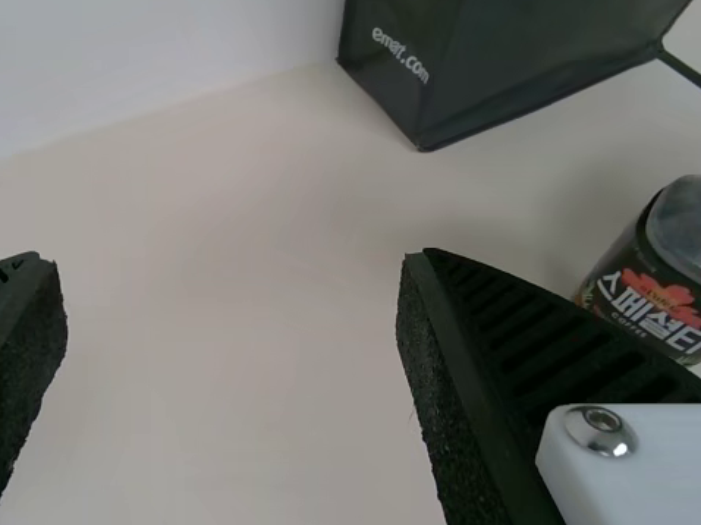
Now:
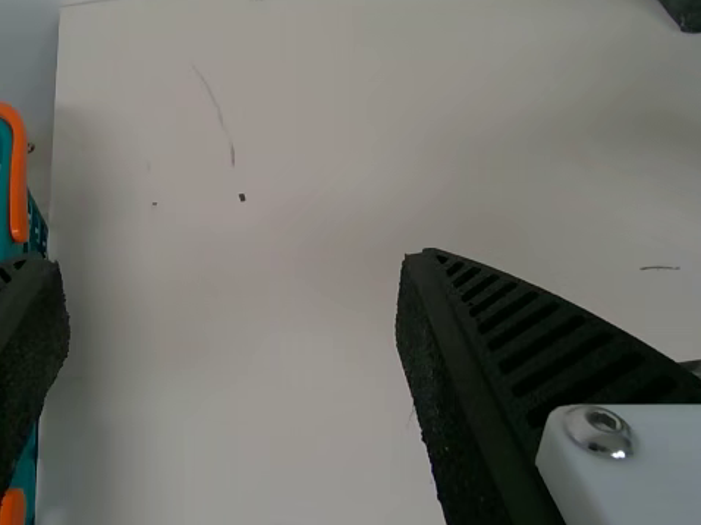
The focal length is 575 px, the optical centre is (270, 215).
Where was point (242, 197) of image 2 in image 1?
out of view
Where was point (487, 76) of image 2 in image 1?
[243, 240]
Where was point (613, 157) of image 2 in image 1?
[381, 308]
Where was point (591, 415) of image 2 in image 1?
on the gripper
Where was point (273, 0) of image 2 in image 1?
out of view
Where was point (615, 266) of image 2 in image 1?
[403, 443]
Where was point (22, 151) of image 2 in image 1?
out of view
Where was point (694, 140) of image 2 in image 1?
hidden
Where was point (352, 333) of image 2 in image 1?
out of view
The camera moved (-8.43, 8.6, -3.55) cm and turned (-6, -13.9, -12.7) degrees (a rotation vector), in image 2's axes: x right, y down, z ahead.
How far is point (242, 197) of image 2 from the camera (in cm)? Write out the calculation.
Match in image 1: out of view, so can't triangulate
Depth by eye ≈ 38.0 cm
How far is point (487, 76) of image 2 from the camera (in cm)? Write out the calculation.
Match in image 1: (243, 240)
Lens distortion: small
Corrected for the turn = (243, 240) rotated by (6, 13.9, 12.7) degrees = (385, 189)
Shift in y = 189 - 76 = 113 px
Pixels from centre = 189 - 215 = -26 px
Depth = (focal length × move down - pixels from centre × move ahead) / shift = (575 × 8.6 - (-26) × (-3.55)) / 113 = (4945 - 92.3) / 113 = 4852.7 / 113 = 42.9 cm
